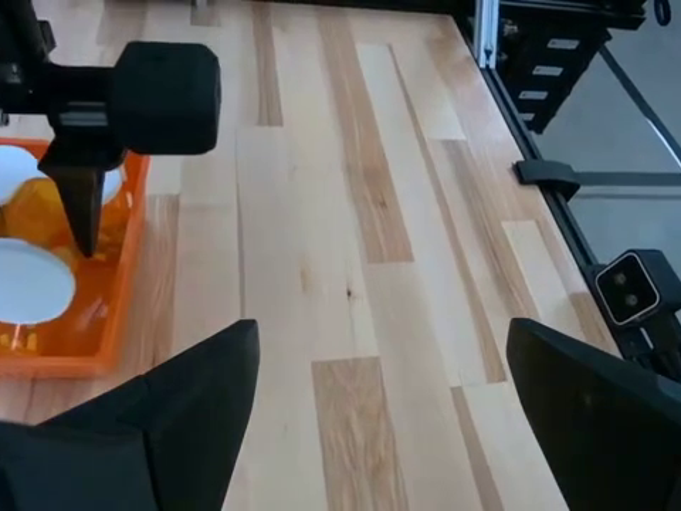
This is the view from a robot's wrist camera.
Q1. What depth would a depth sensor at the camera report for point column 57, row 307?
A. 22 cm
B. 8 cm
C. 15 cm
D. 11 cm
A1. A

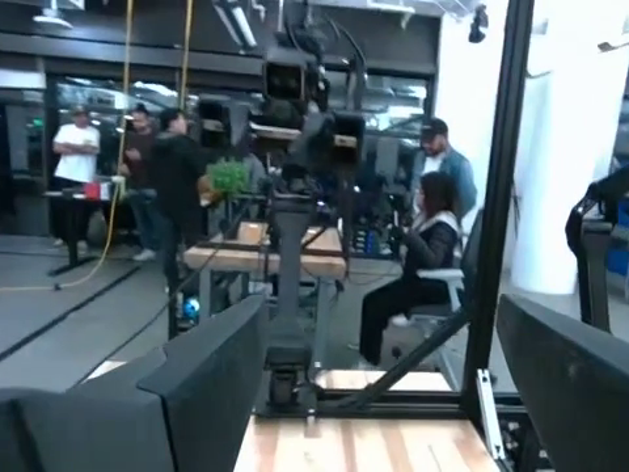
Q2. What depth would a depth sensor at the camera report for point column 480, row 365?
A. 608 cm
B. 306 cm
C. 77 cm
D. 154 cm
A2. C

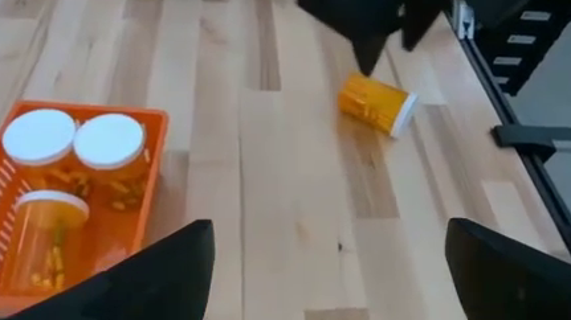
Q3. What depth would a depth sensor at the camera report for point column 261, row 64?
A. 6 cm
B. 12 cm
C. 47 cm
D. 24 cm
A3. C

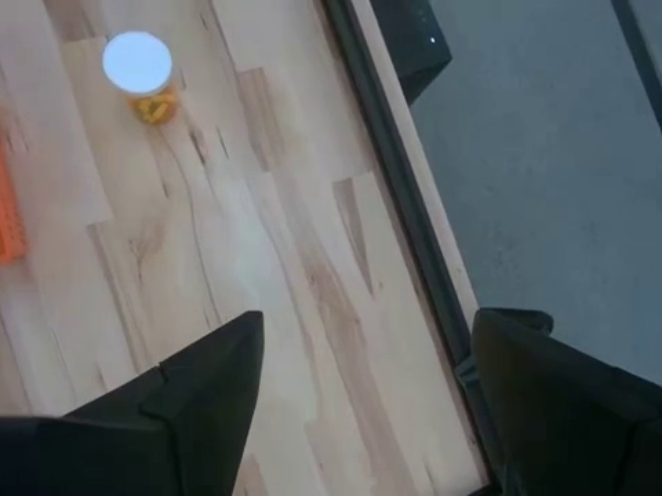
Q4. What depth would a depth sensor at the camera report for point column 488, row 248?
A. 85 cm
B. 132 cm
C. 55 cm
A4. B

